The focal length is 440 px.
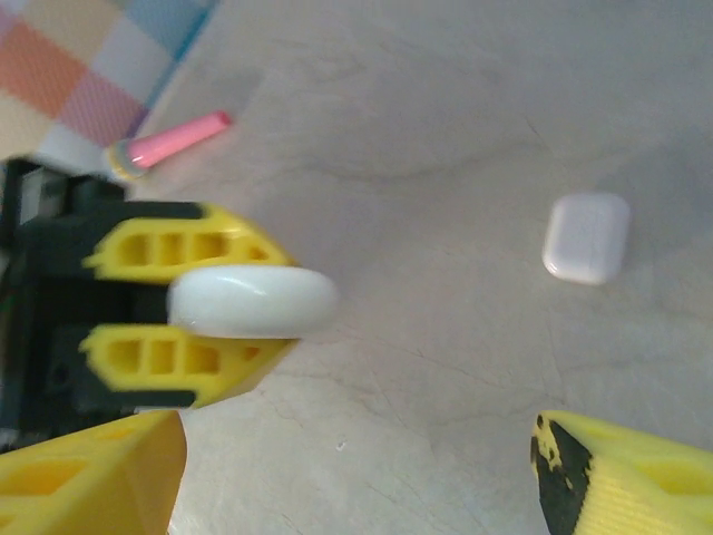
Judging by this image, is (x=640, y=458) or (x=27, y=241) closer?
(x=640, y=458)

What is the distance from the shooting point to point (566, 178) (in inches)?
12.22

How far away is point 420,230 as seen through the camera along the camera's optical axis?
0.354 meters

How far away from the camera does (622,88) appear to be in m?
0.311

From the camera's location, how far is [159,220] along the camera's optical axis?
0.463 feet

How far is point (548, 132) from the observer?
327 millimetres

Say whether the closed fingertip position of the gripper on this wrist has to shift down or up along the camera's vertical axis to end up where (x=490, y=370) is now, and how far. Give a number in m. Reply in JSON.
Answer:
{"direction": "down", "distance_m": 0.034}

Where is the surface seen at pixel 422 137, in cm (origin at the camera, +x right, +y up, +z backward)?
(6.2, 11.5, -38.1)

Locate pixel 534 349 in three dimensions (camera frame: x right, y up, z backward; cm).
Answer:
(12.0, -5.3, -28.7)

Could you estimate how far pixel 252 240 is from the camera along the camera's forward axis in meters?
0.144

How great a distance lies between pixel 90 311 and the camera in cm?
16.0

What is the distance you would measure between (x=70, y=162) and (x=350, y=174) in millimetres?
466

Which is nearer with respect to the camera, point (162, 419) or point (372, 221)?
point (162, 419)

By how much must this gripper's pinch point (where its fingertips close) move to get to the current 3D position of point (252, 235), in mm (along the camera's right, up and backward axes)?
(-34, 46, -51)

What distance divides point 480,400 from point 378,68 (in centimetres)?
32.5

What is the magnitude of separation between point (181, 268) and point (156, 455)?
2.81 inches

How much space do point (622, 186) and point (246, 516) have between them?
0.373 meters

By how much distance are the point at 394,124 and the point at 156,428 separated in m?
0.367

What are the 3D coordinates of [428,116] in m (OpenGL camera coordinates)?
(0.068, 0.135, -0.385)

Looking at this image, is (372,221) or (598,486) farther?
(372,221)

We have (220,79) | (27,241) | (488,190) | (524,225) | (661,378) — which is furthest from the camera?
(220,79)

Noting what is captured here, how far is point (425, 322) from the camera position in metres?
0.328

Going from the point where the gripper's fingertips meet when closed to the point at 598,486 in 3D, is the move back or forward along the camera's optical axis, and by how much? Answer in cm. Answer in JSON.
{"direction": "back", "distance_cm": 2.4}

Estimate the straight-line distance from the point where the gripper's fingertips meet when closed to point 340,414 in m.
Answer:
0.258

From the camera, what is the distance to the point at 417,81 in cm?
40.4

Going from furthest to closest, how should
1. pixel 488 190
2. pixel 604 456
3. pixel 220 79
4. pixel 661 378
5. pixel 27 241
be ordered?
1. pixel 220 79
2. pixel 488 190
3. pixel 661 378
4. pixel 27 241
5. pixel 604 456

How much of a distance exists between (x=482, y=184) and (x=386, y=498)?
0.242m
